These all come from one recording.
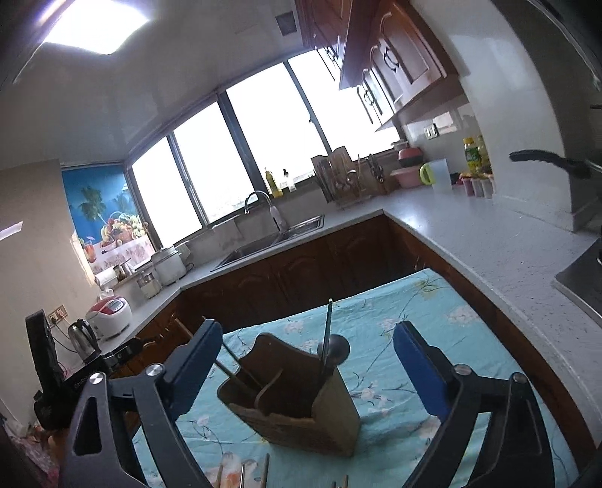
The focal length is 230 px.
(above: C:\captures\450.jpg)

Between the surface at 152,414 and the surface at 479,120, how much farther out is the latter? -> 43.5 centimeters
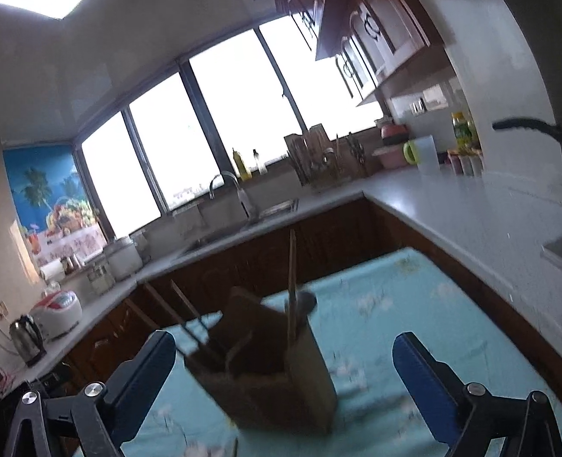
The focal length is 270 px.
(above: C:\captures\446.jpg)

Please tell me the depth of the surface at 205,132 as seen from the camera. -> 200.5 centimeters
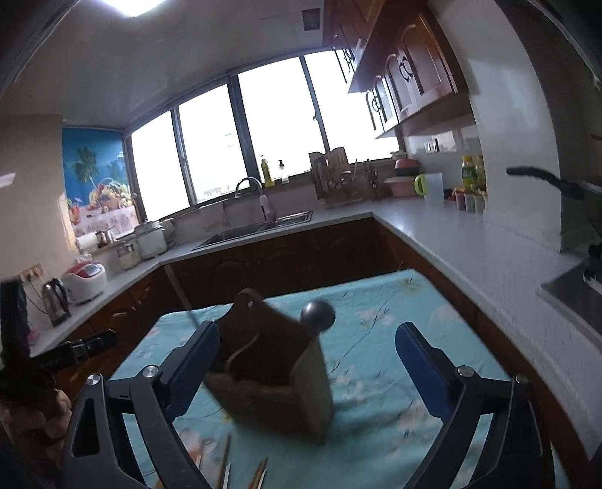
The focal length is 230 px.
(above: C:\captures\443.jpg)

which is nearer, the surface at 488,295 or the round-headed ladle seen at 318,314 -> the round-headed ladle seen at 318,314
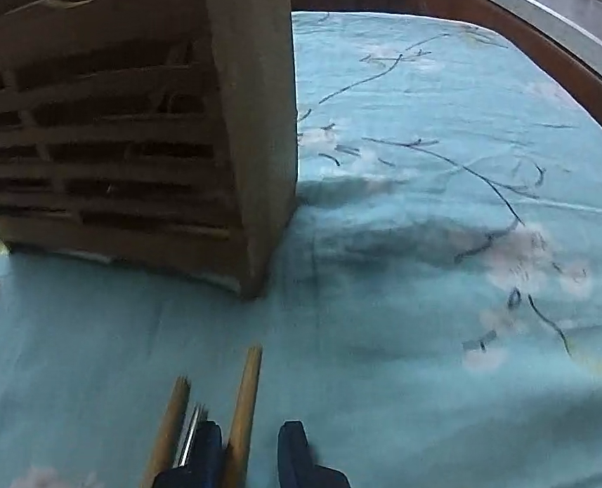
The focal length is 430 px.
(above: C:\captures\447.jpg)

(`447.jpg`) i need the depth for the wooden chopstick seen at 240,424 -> 11.9 centimeters
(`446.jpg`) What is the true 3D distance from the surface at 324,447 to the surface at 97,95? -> 265.5 centimeters
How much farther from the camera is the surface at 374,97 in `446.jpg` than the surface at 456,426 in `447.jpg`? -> 142.4 centimeters
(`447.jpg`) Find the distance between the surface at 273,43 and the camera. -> 13.0 centimeters
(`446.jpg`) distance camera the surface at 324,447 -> 22.1 centimeters
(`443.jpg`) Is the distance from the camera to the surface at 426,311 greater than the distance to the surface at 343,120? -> no
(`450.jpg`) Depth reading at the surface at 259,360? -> 25.6 centimeters
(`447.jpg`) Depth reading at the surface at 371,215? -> 18.5 centimeters
